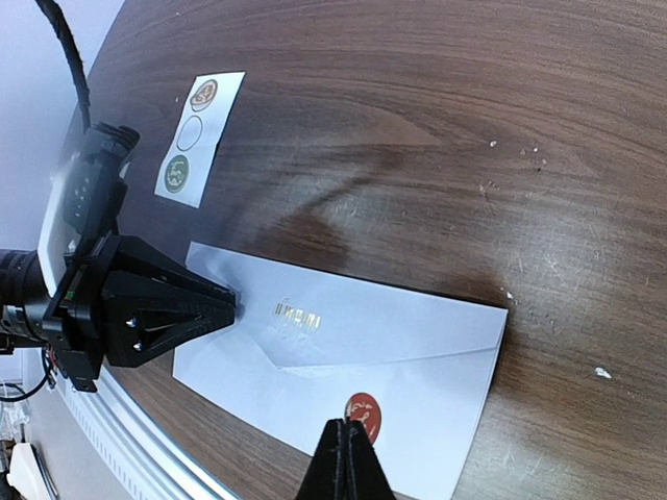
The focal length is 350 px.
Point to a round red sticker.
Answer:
(362,417)

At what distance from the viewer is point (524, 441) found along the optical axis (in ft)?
0.449

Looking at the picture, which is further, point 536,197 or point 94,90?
point 94,90

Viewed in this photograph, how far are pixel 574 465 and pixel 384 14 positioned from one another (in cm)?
28.5

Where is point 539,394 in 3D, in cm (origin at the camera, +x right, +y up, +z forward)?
(9.4, -6.9, 13.8)

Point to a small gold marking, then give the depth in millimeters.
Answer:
(297, 315), 202 millimeters

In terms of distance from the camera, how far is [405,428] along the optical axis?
0.539ft

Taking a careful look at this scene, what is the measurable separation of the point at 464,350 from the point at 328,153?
0.437ft

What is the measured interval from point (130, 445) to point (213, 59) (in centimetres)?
38.4

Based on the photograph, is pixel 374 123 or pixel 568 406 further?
pixel 374 123

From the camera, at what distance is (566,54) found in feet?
0.472

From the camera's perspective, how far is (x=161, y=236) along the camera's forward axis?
0.275 metres

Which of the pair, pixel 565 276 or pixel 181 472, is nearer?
pixel 565 276

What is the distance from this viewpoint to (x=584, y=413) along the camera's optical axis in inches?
4.95

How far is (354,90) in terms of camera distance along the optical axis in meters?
0.202

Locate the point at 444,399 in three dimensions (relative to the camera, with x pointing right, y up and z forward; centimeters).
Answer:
(5.2, -7.4, 15.8)

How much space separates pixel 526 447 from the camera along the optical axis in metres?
0.136

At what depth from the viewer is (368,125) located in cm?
19.5

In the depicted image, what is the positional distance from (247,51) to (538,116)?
226 mm
